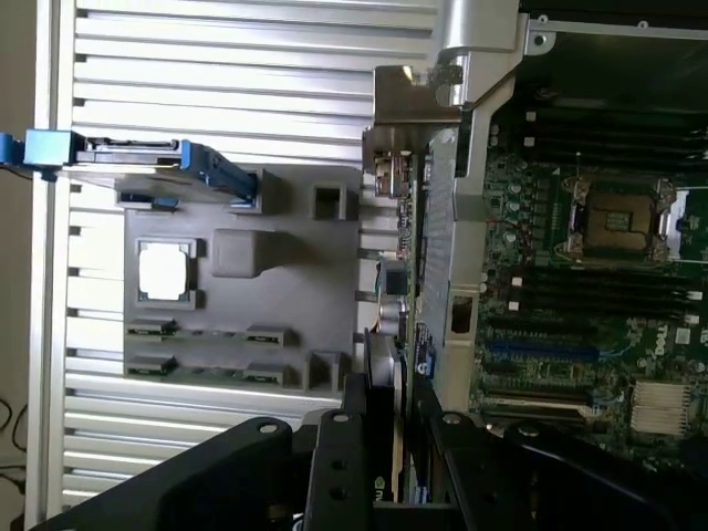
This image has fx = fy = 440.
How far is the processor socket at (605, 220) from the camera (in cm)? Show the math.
Physical size ~ 8.0 cm
Edges: (569, 218), (669, 224)
Apparent size = sqrt((669 - 569)**2 + (224 - 218)**2) = 100 px
Depth = focal length * physical size / apparent size = 440 * 8.0 / 100 = 35.2 cm
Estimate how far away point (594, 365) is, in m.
0.38
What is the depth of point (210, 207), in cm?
40.3
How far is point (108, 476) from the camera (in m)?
0.43
